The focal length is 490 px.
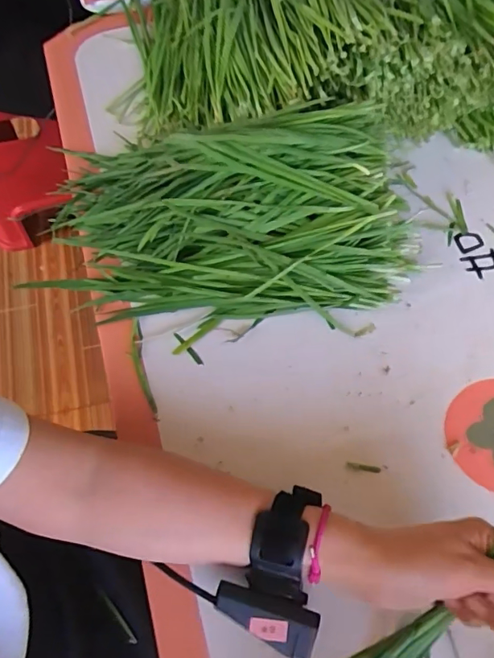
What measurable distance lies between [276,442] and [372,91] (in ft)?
1.124

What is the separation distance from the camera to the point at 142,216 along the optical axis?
0.466 meters

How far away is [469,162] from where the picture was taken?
20.61 inches

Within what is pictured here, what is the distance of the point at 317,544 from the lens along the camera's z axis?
1.029 ft

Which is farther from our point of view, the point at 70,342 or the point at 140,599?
the point at 70,342

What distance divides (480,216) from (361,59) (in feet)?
0.633

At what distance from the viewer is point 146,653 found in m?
0.462

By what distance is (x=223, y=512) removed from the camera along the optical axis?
329 mm

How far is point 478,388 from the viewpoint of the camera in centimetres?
42.0

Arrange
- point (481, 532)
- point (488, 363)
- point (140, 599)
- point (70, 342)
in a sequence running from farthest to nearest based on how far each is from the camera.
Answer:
1. point (70, 342)
2. point (140, 599)
3. point (488, 363)
4. point (481, 532)

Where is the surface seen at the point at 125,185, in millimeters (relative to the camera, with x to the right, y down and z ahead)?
(-120, -141, 480)

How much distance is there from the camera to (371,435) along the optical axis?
405 millimetres

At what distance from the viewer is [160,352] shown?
435 millimetres

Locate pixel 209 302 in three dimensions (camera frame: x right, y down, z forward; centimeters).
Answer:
(-3.4, -2.5, 44.8)

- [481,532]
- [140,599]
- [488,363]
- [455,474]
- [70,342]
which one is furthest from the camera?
[70,342]

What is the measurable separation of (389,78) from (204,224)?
0.742ft

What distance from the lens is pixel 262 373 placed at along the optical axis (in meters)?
0.428

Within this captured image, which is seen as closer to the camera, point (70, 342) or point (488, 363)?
point (488, 363)

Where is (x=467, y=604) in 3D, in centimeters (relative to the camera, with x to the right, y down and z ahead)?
(13.7, 17.1, 30.4)

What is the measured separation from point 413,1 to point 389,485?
0.457 metres

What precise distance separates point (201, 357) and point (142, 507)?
0.143 m

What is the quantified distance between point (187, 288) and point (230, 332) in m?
0.057

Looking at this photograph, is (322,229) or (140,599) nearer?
(322,229)
